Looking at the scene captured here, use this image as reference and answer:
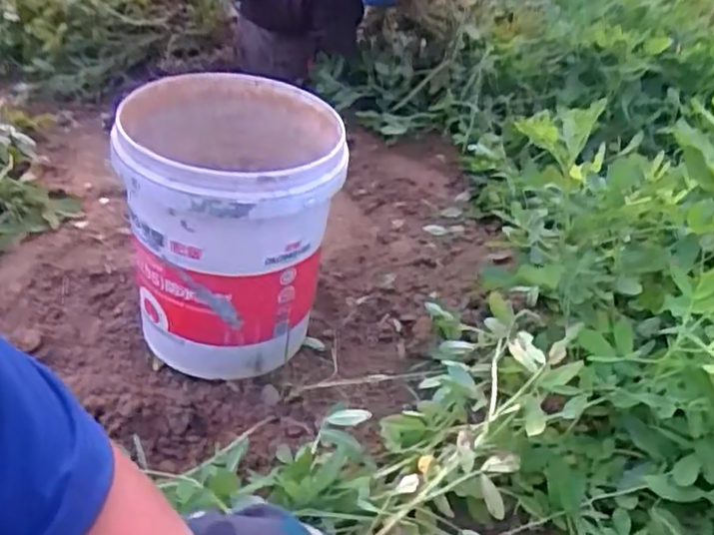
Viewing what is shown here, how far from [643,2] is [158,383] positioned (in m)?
1.165

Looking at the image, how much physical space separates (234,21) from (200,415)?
82.99 inches

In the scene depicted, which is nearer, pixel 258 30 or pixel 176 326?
pixel 176 326

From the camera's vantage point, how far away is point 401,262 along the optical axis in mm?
1313

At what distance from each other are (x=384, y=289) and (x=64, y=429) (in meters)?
0.984

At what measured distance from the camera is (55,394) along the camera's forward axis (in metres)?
0.289

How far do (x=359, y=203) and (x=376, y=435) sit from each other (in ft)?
2.216

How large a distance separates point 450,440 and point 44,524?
2.408ft

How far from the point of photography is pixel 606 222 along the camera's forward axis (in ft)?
3.218

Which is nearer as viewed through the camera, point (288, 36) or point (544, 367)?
point (544, 367)

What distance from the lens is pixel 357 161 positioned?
1659 millimetres

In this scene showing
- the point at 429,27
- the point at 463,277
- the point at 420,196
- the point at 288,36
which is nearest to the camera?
the point at 463,277

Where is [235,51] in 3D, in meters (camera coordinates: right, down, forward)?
(-0.452, -0.802, 2.520)

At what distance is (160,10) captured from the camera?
7.159 feet

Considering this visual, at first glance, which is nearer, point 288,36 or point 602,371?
point 602,371

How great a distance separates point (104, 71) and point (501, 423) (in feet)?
5.281

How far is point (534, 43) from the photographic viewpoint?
157.9 cm

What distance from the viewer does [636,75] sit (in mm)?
1371

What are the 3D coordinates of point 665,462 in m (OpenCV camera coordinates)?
(0.372, 0.235, 0.818)

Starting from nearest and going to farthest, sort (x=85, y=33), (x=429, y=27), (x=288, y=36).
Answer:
(x=429, y=27), (x=85, y=33), (x=288, y=36)

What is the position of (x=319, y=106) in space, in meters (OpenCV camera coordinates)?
(-0.061, -0.258, 1.086)

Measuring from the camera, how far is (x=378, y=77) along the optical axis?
1.805 meters

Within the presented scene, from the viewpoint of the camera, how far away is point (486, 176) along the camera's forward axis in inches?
57.32
